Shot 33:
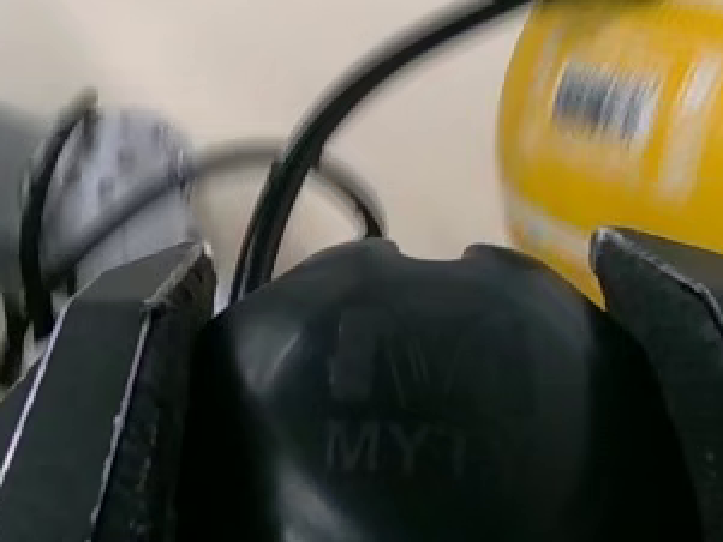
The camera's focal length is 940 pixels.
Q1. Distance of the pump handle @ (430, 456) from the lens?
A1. ~7.4 centimetres

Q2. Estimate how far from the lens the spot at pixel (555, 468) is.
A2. ~7.4 centimetres

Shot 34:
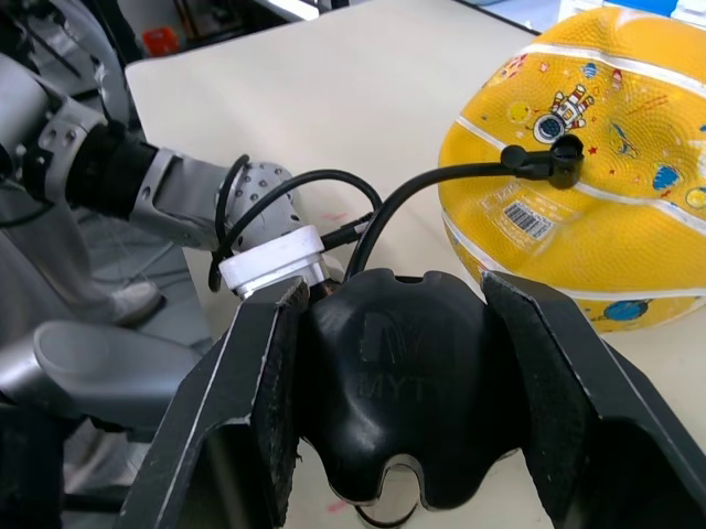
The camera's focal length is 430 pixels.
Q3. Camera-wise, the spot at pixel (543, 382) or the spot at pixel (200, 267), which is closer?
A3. the spot at pixel (543, 382)

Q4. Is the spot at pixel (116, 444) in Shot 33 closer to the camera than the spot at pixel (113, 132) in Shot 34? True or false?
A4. true

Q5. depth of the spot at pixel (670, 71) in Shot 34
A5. ~18.5 centimetres

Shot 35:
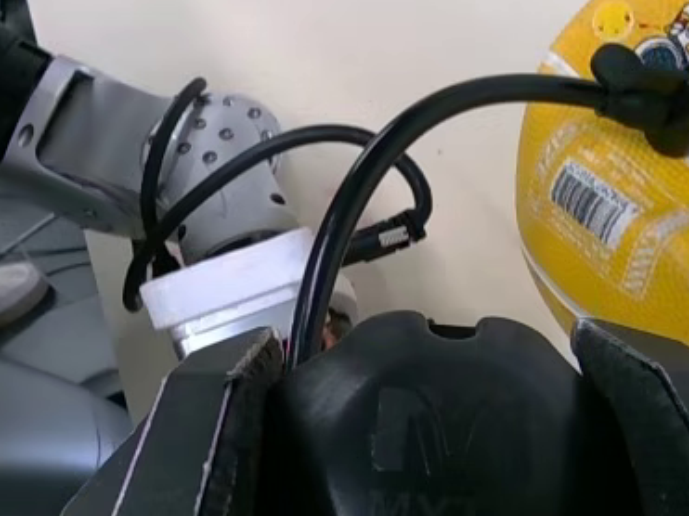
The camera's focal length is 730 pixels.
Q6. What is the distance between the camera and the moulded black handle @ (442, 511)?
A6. ~7.1 centimetres

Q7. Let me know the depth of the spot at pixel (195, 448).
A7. ~6.7 centimetres

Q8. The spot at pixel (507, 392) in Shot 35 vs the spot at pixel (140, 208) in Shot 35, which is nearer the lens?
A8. the spot at pixel (507, 392) in Shot 35

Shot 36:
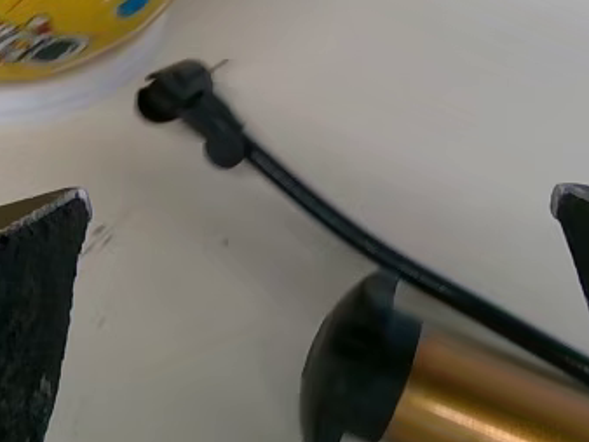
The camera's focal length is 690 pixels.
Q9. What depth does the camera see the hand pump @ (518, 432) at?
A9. ~16.2 centimetres

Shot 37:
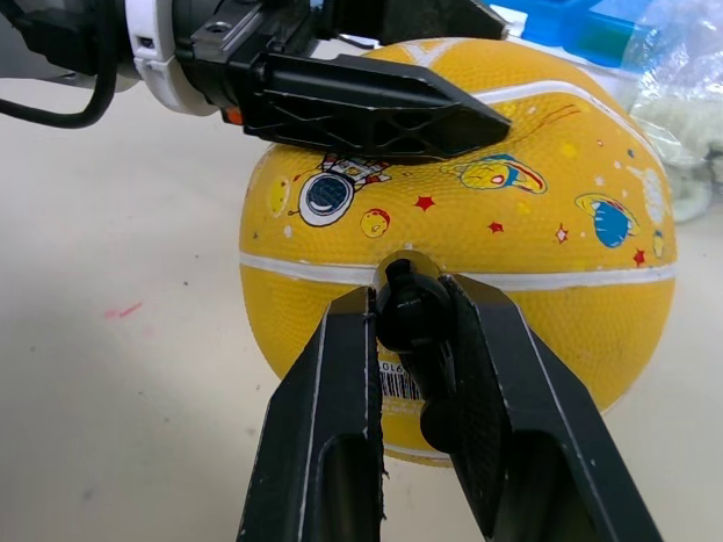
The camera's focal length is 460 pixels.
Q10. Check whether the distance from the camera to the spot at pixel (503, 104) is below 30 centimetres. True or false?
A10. true

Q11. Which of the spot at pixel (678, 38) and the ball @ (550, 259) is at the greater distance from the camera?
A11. the spot at pixel (678, 38)

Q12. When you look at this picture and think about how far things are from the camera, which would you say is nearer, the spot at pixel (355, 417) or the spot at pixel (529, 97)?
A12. the spot at pixel (355, 417)

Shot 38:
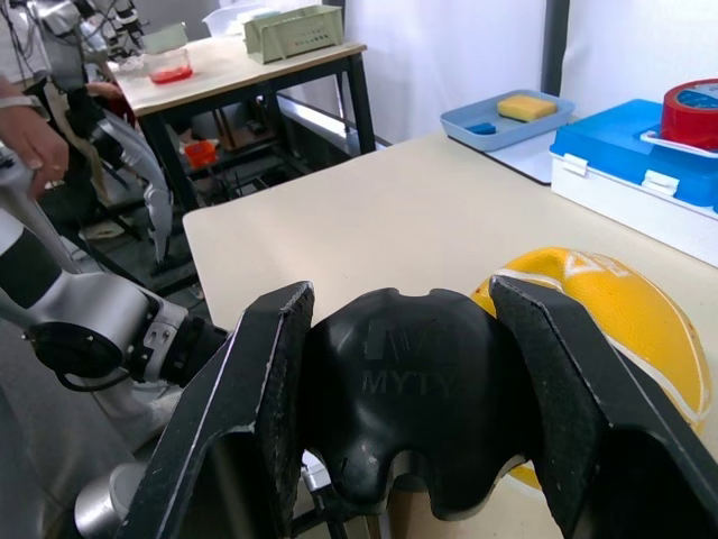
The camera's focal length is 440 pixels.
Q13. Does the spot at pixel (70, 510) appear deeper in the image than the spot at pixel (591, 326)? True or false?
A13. true

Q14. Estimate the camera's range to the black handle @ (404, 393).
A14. ~7.2 centimetres

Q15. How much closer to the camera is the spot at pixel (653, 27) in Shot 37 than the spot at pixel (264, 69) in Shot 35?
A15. 10.2 centimetres

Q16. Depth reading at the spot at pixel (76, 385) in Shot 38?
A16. ~39.8 centimetres

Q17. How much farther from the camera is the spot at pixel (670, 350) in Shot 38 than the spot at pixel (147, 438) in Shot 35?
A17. 18.9 centimetres

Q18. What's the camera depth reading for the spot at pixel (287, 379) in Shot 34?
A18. ~7.7 centimetres

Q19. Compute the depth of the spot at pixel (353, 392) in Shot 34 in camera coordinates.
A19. ~7.3 centimetres

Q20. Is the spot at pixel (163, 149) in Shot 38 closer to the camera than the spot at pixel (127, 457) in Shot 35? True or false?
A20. false

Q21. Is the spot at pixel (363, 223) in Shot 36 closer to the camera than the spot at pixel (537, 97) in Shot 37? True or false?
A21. false

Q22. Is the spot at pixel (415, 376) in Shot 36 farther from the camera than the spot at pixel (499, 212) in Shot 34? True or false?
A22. false

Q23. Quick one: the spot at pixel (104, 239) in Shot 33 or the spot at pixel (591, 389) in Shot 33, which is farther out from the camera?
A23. the spot at pixel (104, 239) in Shot 33

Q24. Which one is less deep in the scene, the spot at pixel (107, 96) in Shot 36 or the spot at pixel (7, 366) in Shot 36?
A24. the spot at pixel (7, 366) in Shot 36

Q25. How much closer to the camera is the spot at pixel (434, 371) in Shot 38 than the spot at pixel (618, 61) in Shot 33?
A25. 14.9 centimetres

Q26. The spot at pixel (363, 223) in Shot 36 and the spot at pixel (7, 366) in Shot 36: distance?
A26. ~16.0 centimetres

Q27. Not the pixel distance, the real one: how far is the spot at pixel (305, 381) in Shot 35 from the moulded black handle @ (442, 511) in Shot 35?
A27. ~2.3 centimetres

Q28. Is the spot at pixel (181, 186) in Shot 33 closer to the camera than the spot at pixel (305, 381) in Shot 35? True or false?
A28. false

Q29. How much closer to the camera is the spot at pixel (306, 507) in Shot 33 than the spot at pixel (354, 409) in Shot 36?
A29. 9.1 centimetres

